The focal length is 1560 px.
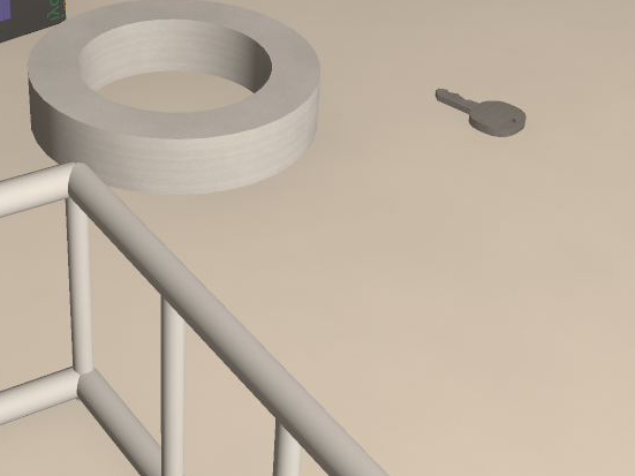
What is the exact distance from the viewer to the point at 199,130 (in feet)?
1.868

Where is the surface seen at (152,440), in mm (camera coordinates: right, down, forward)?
(-48, 59, 451)

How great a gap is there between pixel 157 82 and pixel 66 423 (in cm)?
21.3

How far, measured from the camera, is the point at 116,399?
464 mm

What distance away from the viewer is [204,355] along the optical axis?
50.1cm

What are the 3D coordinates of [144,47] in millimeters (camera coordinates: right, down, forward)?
(-72, -79, 645)

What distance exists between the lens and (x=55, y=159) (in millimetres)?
590

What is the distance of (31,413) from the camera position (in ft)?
1.531

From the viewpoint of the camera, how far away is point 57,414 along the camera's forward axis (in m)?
0.473

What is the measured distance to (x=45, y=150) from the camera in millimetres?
595

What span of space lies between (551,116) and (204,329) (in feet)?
0.974

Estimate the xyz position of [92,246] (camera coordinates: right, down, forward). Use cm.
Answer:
(-7.9, 0.3, 54.7)

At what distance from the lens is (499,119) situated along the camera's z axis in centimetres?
62.9

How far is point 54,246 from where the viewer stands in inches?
21.50
